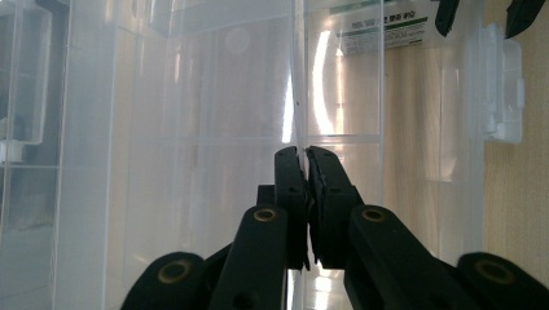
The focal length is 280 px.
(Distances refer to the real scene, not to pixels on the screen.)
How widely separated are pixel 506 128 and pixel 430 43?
109mm

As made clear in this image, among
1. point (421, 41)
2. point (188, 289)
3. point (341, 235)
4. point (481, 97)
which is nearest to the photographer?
point (188, 289)

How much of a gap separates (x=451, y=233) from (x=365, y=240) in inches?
8.68

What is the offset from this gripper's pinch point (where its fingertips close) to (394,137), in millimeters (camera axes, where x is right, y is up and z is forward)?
(101, 23, 147)

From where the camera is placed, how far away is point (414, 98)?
0.26 meters

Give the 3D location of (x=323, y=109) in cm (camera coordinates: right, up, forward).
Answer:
(4.9, 4.6, 28.6)

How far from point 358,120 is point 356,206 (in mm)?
208

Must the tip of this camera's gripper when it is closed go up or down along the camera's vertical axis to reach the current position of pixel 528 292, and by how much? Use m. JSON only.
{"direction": "down", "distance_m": 0.018}

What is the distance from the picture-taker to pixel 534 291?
0.05 m

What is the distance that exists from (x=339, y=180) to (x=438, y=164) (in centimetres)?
20.1

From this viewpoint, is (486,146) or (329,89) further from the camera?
(329,89)

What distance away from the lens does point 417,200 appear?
0.823ft

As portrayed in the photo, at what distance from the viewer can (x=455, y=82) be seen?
24.3 centimetres

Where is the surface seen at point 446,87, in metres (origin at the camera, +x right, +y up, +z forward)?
(0.151, 0.060, 0.247)

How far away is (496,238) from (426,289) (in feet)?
0.78

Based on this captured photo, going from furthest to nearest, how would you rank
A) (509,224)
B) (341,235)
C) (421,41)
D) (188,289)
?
(421,41)
(509,224)
(341,235)
(188,289)

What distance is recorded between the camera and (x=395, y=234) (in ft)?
0.22

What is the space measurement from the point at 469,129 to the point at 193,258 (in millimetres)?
167

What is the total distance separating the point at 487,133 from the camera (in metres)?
0.15

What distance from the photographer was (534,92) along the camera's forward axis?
222mm

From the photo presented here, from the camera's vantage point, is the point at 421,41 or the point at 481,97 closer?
the point at 481,97

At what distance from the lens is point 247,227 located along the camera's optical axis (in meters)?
0.07

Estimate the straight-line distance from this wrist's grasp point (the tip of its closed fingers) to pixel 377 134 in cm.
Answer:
17.6

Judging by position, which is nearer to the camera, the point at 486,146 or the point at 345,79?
the point at 486,146

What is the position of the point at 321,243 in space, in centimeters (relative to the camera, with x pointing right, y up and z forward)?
(1.4, -2.6, 8.2)

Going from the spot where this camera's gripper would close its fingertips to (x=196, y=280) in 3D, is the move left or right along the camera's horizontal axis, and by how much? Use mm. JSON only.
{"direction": "left", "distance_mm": 25}

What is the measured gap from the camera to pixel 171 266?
0.192 ft
